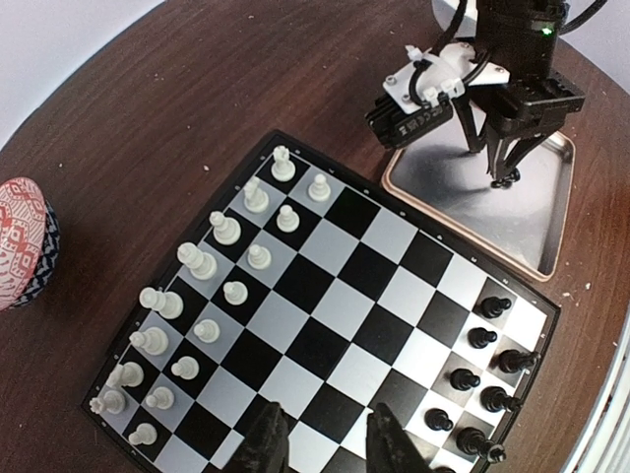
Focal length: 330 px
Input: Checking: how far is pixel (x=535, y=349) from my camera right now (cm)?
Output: 21.2 centimeters.
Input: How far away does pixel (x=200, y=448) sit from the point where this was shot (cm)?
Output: 18.7 centimeters.
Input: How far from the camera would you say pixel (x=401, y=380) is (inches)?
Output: 8.1 inches.
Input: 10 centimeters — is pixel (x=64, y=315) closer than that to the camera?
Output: No.
